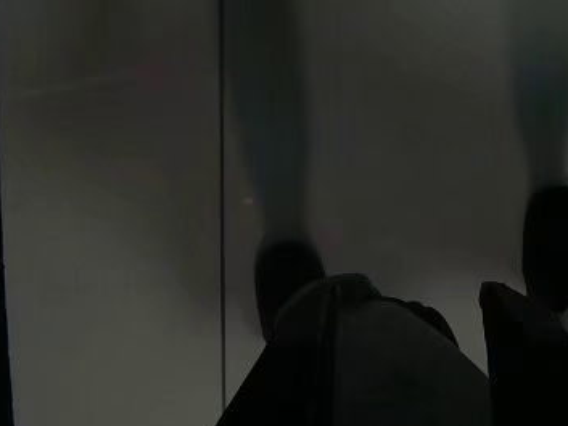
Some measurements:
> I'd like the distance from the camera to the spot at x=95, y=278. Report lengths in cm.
about 59.7 cm
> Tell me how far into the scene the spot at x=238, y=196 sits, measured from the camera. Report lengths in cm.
about 60.1 cm
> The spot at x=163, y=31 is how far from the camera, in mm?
about 582 mm
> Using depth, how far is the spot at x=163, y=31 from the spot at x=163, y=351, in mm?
about 280 mm
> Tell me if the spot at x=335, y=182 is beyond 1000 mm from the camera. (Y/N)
N
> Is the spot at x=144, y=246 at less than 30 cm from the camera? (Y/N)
N
